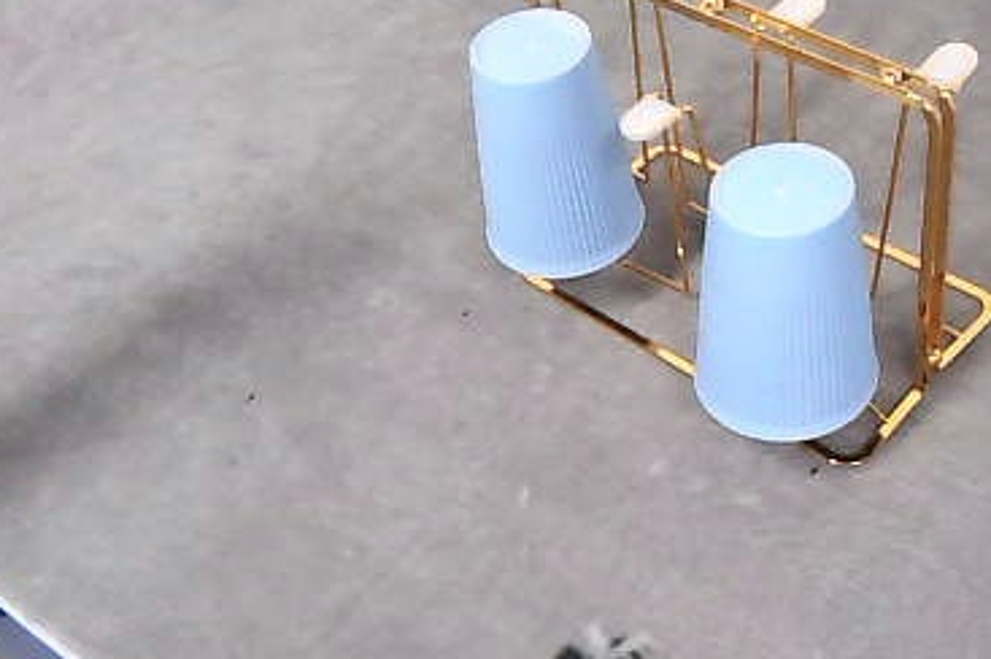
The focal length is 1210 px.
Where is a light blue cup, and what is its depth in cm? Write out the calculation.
Position in the image: (563, 198)
Edge pixels: (542, 8), (570, 276)
Apparent span = √((570 - 542)² + (276 - 8)²) = 269 px
True span ≈ 11.8 cm
Depth = focal length · true span / apparent span = 1210 · 11.8 / 269 = 53.1 cm
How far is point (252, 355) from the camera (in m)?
0.658
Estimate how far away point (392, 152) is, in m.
0.742
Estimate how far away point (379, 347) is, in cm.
65.0
